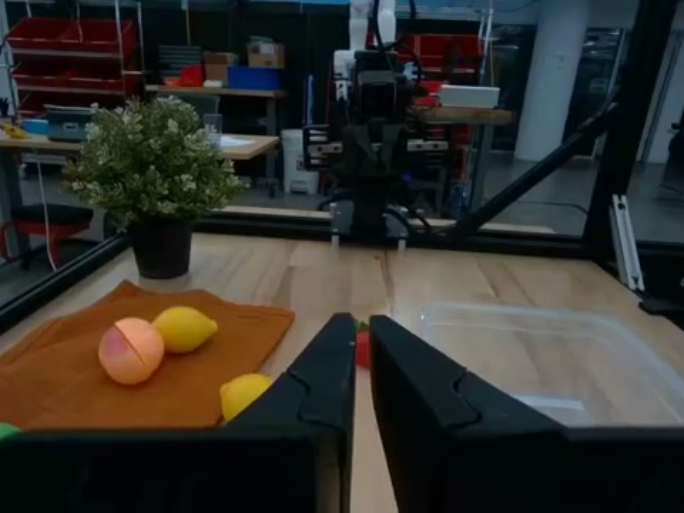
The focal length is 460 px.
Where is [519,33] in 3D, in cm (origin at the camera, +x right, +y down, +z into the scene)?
(178.1, -224.8, 472.8)

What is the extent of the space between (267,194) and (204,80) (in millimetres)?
1492

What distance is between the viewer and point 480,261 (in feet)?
2.373

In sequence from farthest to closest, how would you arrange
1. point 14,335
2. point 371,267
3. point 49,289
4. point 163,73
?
1. point 163,73
2. point 371,267
3. point 49,289
4. point 14,335

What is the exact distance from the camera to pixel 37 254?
9.095ft

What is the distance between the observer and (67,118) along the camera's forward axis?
2.149 metres

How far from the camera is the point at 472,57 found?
3.593 metres

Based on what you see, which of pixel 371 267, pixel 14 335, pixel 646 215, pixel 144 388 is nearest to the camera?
pixel 144 388

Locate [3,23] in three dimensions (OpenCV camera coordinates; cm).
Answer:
(-341.4, -235.0, 446.9)

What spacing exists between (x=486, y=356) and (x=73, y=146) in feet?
7.335

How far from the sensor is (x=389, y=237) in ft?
2.466

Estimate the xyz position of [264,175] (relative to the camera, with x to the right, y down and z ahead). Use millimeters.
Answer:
(-762, -782, 4470)

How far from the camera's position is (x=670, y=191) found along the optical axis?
4991 mm

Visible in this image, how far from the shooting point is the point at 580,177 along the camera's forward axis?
4534 millimetres

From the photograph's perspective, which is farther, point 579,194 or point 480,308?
point 579,194

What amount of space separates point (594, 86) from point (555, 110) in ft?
1.596

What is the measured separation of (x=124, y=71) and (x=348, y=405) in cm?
518.1

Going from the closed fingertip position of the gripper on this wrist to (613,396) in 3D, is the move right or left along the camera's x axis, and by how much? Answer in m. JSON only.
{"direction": "right", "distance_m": 0.235}

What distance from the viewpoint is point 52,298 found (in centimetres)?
52.2

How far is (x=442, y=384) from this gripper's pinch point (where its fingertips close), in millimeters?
40

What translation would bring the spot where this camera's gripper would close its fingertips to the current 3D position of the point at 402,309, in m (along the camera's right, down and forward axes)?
(0.066, 0.043, 0.441)

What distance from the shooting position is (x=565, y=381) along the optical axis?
434 millimetres

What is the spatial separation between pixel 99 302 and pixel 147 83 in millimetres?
4808

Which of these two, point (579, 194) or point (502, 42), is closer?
point (579, 194)

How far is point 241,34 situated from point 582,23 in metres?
3.385

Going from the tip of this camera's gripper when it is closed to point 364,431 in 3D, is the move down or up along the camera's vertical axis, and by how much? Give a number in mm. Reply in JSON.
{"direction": "down", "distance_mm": 113}
